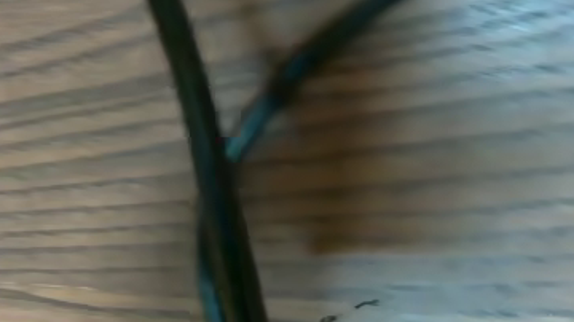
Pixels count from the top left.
### From where this photo was taken, how far away is the spot at (302, 235)?
A: 6 cm
B: 23 cm
C: 12 cm
C: 12 cm

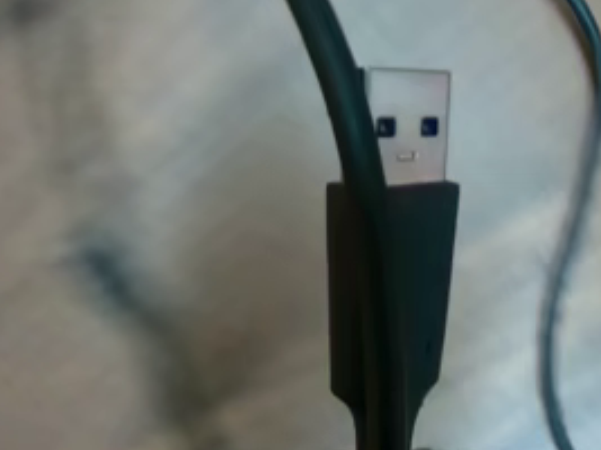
### From where this photo was taken, how far away is the spot at (68, 194)?
A: 26 cm
B: 12 cm
A: 26 cm

